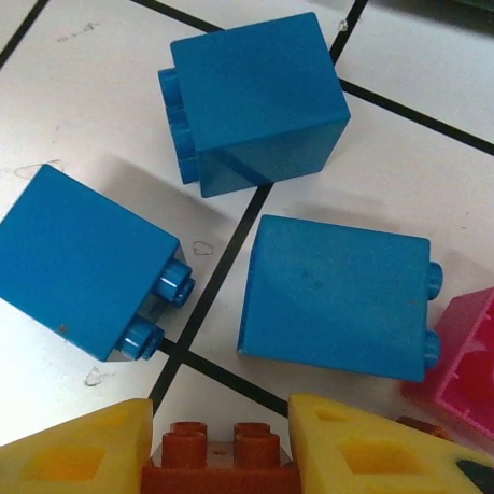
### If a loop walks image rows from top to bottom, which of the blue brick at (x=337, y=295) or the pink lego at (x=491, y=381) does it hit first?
the blue brick

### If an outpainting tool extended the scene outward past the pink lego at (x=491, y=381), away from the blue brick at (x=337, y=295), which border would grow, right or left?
right

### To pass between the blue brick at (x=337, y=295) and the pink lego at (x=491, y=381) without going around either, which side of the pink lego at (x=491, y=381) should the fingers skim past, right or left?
left

